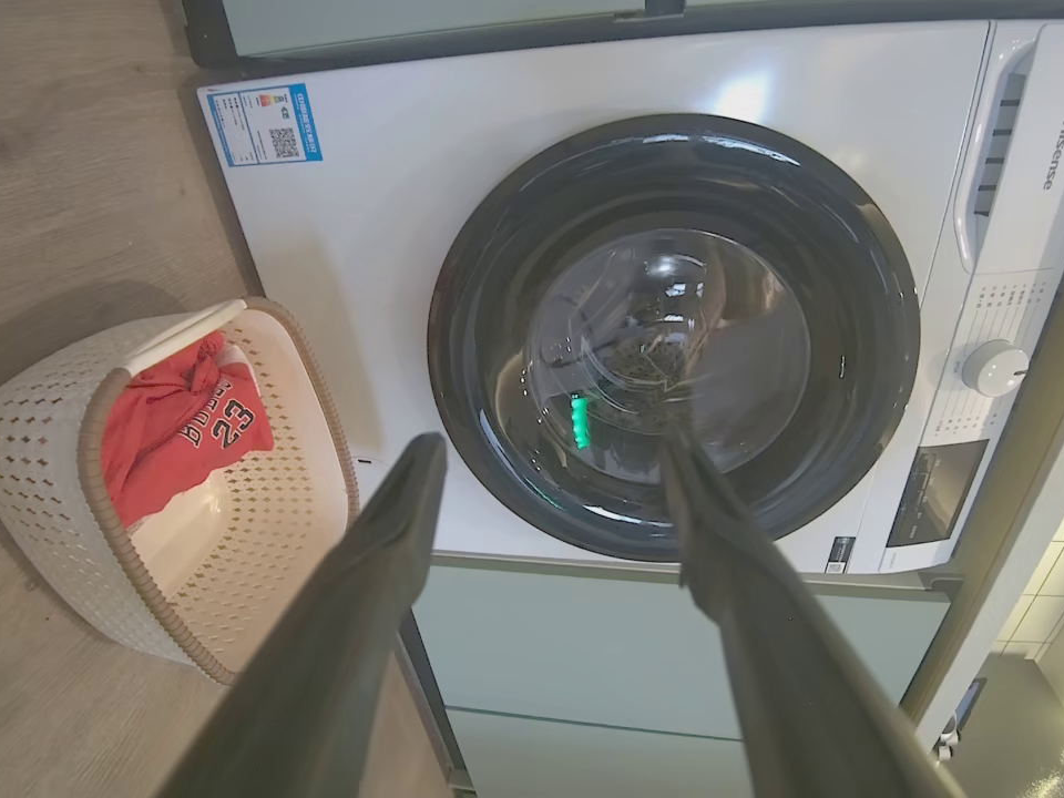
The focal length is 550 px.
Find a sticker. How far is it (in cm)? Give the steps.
Pixel: (264, 120)
Edges: (260, 88), (269, 163)
Apparent span = √((269 - 260)² + (163 - 88)²) = 76 px
True span ≈ 7.0 cm
Distance = focal length × true span / apparent span = 550 × 7.0 / 76 = 50.7 cm
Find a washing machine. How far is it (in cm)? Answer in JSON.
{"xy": [717, 234], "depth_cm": 51.3}
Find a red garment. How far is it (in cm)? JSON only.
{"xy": [185, 425], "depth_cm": 38.2}
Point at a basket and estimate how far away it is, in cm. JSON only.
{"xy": [185, 589], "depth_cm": 49.1}
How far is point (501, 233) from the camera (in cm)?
51.0
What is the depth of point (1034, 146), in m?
0.419
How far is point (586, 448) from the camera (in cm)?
64.5
